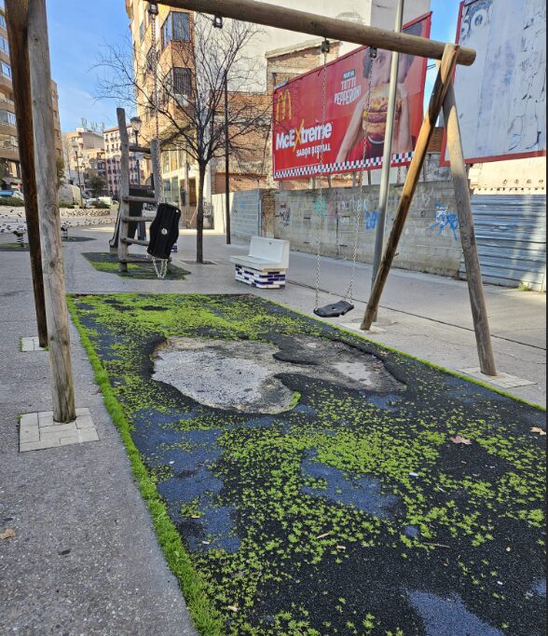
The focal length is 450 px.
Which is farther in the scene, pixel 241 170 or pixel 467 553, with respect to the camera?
pixel 241 170

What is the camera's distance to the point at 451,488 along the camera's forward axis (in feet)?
8.92

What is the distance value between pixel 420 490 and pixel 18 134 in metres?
4.09

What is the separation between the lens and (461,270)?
11.1 meters

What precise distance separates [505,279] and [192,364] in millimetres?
8317

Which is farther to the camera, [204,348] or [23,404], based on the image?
[204,348]

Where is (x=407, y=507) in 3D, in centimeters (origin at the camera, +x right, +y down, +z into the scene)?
(75, 107, 252)

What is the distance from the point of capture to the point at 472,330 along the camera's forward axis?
6652 millimetres

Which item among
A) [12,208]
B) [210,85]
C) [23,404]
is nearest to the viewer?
[23,404]

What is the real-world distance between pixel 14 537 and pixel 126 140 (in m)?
9.87

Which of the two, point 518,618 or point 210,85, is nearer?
point 518,618

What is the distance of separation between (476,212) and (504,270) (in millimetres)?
1552

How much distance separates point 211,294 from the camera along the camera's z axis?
877 cm

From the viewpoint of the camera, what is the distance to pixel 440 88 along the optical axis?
4.74 m

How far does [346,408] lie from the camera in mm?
3795

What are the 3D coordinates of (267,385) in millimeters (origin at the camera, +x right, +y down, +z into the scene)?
(-67, 640, 4258)

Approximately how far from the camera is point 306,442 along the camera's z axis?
3154 mm

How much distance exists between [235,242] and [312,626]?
2109 centimetres

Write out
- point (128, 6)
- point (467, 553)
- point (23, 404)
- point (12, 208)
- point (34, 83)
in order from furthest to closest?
1. point (128, 6)
2. point (12, 208)
3. point (23, 404)
4. point (34, 83)
5. point (467, 553)

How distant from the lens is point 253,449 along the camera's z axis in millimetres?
3021

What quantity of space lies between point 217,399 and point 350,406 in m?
1.15

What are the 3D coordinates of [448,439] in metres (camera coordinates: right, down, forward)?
(1.30, 0.90, 3.33)

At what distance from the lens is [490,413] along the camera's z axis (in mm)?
3814
